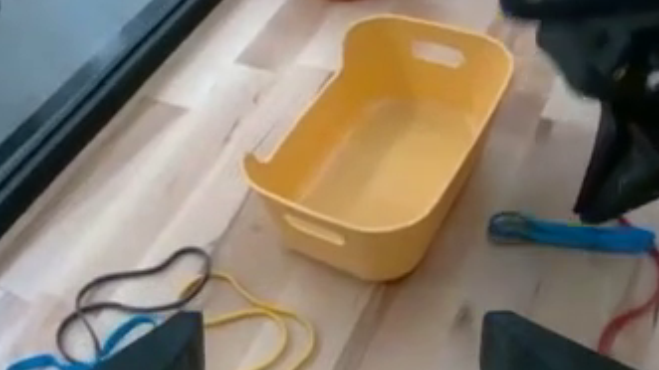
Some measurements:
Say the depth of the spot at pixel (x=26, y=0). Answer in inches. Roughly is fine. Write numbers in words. Eighty-eight inches.
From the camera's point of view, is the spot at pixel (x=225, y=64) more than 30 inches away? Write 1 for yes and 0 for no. 0
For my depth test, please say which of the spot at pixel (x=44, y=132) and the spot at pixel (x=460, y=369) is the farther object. The spot at pixel (x=44, y=132).
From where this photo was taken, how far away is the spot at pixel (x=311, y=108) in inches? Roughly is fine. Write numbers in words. Fifteen inches.
